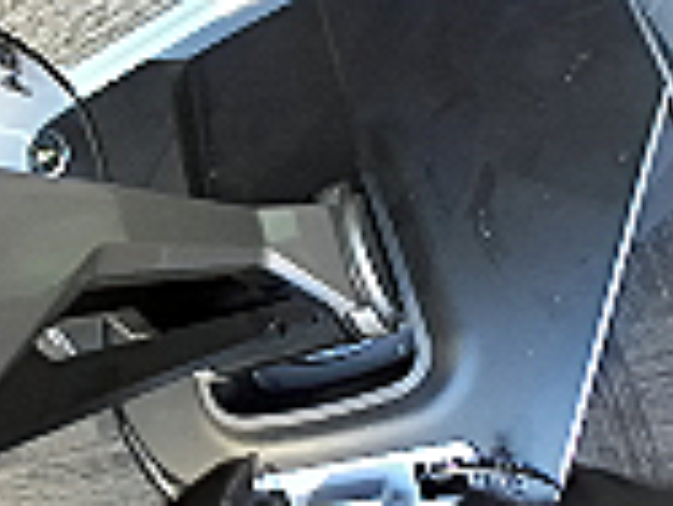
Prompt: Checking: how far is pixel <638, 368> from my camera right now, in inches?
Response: 23.3 inches

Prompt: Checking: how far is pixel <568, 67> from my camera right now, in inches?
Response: 14.5 inches

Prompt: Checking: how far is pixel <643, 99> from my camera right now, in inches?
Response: 13.7 inches

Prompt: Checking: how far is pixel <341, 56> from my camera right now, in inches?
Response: 17.4 inches

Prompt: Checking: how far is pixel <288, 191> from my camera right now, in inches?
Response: 18.5 inches

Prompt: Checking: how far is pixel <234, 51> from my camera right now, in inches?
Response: 21.2 inches

